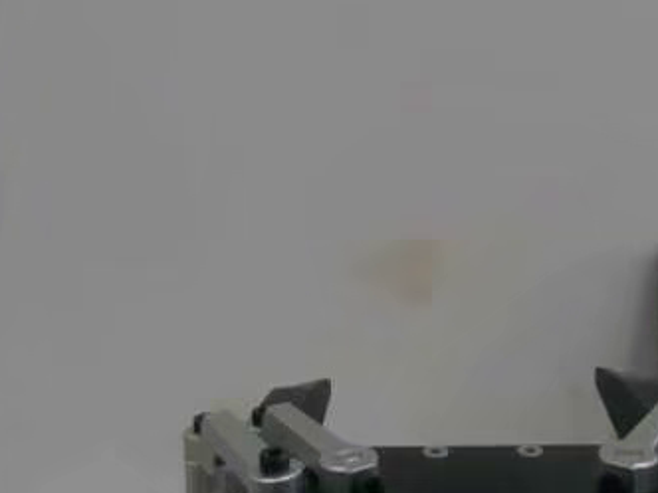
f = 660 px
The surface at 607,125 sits 27.8 inches from the camera.
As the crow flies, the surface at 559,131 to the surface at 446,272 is 8.0 inches.
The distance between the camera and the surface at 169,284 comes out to 26.2 inches.
